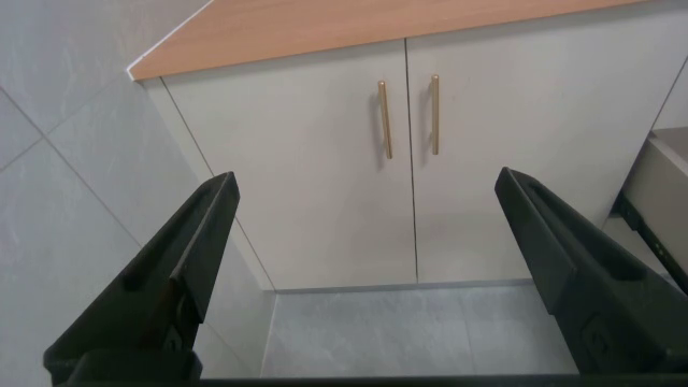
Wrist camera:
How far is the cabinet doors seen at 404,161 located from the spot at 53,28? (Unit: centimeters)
55.8 cm

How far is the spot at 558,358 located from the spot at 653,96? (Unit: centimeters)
63.6 cm

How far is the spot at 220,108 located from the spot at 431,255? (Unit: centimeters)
58.8 cm

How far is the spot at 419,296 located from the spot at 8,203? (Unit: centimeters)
92.8 cm

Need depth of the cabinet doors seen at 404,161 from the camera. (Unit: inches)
26.0 in

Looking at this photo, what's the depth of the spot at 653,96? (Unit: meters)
0.545 m

